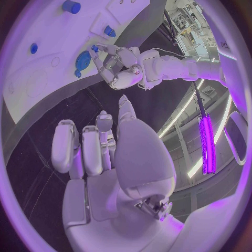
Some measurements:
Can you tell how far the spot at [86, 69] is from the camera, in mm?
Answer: about 239 mm
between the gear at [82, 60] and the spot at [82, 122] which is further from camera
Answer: the spot at [82, 122]
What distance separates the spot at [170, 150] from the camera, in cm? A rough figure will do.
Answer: about 227 cm
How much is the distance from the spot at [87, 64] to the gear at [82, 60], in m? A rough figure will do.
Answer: about 0.03 m
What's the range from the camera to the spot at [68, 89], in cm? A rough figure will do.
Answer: about 22 cm
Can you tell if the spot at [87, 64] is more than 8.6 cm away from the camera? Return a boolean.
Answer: true
